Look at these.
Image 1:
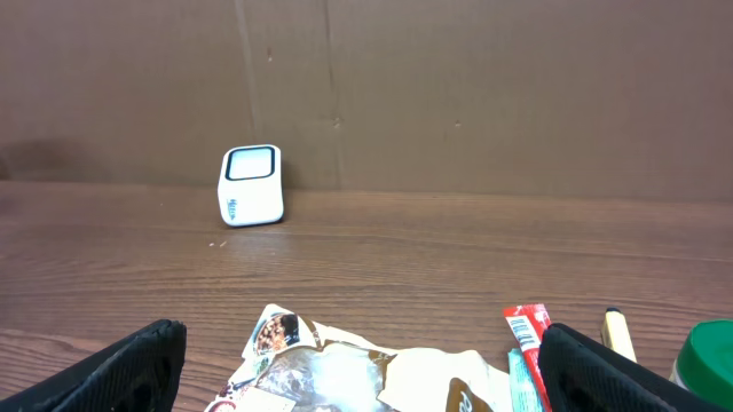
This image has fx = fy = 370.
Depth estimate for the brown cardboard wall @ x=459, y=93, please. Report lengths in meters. Depth: 0.547 m.
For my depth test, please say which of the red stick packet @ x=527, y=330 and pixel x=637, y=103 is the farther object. The more distant is pixel x=637, y=103.
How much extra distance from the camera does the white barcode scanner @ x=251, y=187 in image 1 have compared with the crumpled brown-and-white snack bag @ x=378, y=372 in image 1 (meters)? 0.264 m behind.
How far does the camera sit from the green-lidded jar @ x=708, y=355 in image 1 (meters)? I'd estimate 0.203 m.
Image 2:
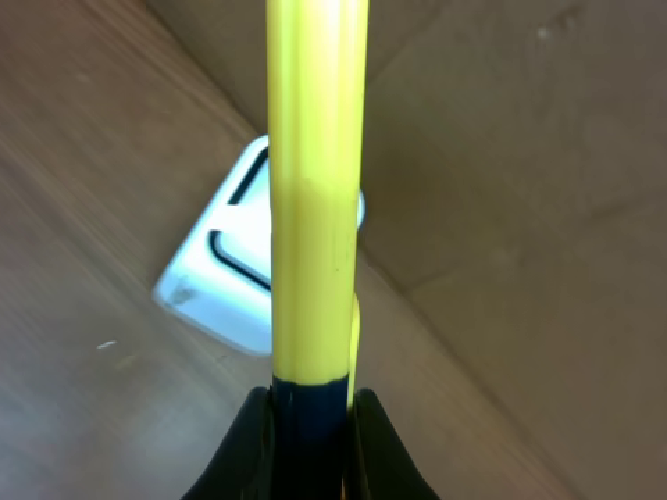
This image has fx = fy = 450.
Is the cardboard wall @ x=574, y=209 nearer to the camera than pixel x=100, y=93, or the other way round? The cardboard wall @ x=574, y=209.
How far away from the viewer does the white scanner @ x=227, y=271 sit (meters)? Maybe 0.266 m.
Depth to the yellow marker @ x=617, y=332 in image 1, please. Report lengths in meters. It's about 0.293 m away.
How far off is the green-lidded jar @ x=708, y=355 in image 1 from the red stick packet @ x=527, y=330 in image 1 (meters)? Roughly 0.105 m in a straight line.
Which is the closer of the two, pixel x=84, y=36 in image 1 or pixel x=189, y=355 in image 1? Pixel x=189, y=355 in image 1 is closer to the camera.
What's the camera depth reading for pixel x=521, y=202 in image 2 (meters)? Approximately 0.278 m.
